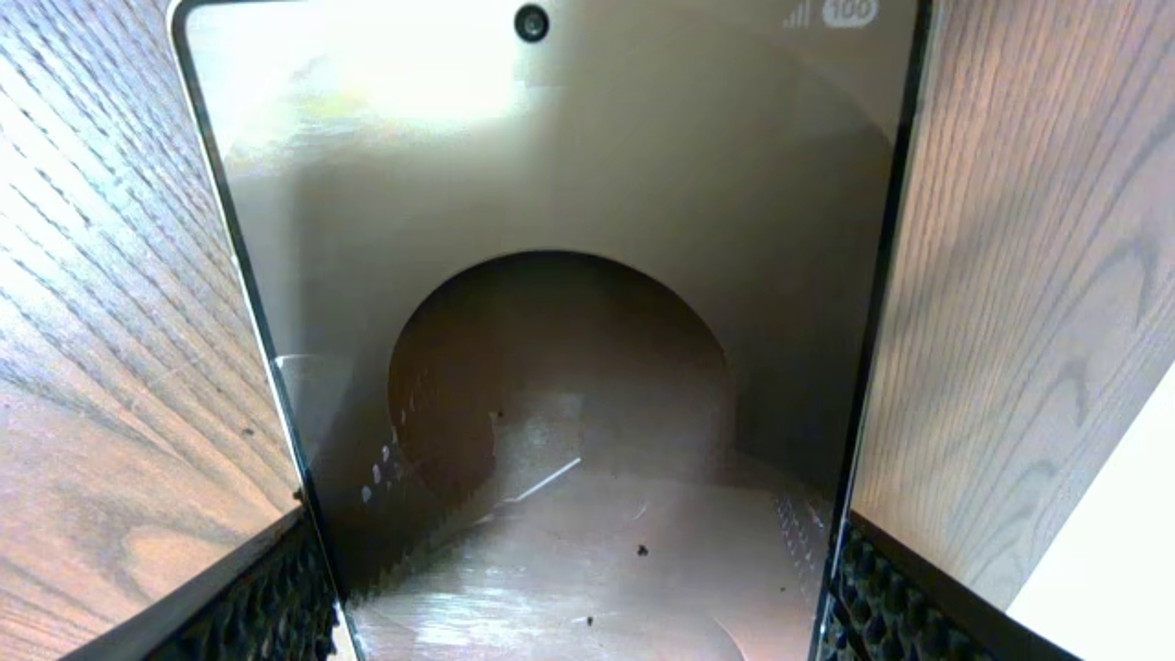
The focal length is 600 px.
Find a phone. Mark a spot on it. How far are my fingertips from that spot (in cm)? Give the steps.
Where the fingertips would meet: at (585, 542), depth ≈ 9.5 cm
Phone: at (560, 191), depth ≈ 7.7 cm
Ahead = object depth - fingertip depth = 7.7 - 9.5 = -1.8 cm
Right of the fingertips ≈ -0.3 cm
Down from the fingertips ≈ -5.2 cm
Straight-line distance = sqrt(ahead^2 + right^2 + down^2) = sqrt((-1.8)^2 + (-0.3)^2 + (-5.2)^2) = 5.5 cm
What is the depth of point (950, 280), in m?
0.279
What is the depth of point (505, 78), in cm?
7.1
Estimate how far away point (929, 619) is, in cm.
6.3
